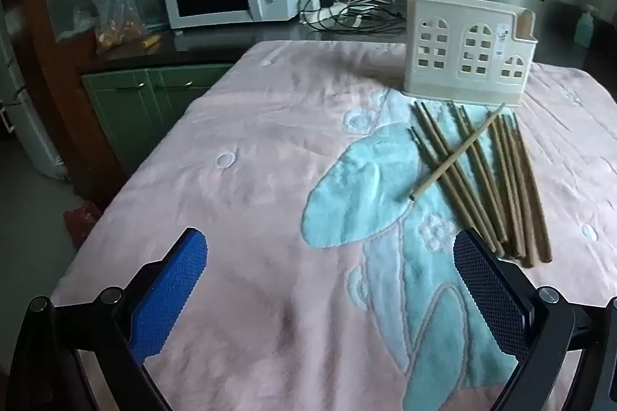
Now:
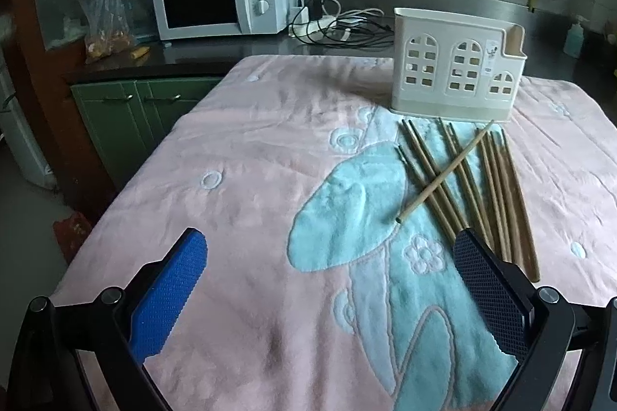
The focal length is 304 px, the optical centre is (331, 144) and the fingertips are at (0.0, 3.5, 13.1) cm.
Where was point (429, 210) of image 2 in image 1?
[442, 189]
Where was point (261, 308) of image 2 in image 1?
[274, 285]
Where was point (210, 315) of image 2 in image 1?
[224, 295]
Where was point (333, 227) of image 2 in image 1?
[347, 205]
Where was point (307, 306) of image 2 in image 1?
[321, 282]
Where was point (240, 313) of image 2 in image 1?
[254, 291]
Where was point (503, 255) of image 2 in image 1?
[516, 235]
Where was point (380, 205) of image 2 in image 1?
[394, 184]
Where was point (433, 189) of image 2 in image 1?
[445, 168]
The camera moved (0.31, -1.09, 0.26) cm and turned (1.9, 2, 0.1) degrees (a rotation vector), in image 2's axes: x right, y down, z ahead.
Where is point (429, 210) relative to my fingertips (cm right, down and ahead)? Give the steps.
Same point in image 1: (442, 189)
Lens distortion: too large to triangulate
Depth ≈ 28.0 cm
Right of the camera ≈ 9.5 cm
Down from the camera ≈ 6.4 cm
Offset = (right, down, depth) − fingertips = (9.5, 6.4, 28.0) − (0.0, 3.5, 13.1) = (9.5, 2.9, 14.9) cm
Between the fingers? no
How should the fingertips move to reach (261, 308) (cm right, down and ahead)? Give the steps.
Same point in image 1: (274, 285)
Lens distortion: too large to triangulate
Depth ≈ 20.1 cm
Right of the camera ≈ -5.3 cm
Down from the camera ≈ 12.3 cm
Offset = (right, down, depth) − fingertips = (-5.3, 12.3, 20.1) − (0.0, 3.5, 13.1) = (-5.3, 8.8, 7.0) cm
Between the fingers? no
